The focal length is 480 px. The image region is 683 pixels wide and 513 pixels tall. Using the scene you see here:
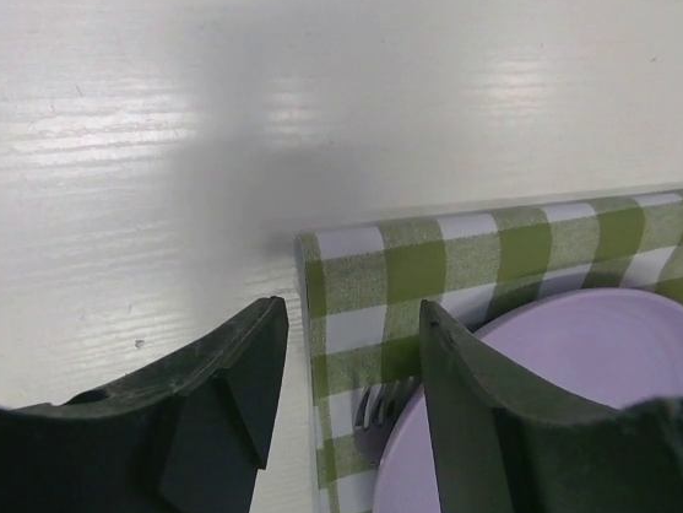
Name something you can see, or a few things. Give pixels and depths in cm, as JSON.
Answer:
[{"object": "plate", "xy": [581, 372], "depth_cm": 23.8}, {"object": "cloth", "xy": [373, 274], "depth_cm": 18.8}, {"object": "fork", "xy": [379, 403], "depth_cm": 22.3}]

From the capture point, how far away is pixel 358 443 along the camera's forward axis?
0.227m

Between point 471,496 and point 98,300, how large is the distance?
0.521 feet

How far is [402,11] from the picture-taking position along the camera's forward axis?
176 mm

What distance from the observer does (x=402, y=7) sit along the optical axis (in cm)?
17.5

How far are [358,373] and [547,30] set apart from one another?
165 millimetres

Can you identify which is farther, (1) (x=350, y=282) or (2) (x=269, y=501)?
(2) (x=269, y=501)

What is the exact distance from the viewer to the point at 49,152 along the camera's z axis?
0.166 metres

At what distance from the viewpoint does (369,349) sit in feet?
0.692

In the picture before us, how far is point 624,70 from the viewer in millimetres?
201

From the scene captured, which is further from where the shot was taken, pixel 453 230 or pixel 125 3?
pixel 453 230

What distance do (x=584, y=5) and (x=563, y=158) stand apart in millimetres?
62

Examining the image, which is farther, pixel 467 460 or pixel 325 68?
pixel 325 68

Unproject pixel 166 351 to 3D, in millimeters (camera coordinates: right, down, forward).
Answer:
(-70, 38, 196)

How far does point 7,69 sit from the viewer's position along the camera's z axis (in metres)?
0.157

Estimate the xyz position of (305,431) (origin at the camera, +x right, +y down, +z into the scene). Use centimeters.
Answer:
(-1.6, 8.0, 22.1)

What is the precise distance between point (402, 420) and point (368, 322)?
45 millimetres

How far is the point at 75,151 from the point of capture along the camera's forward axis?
0.168 m
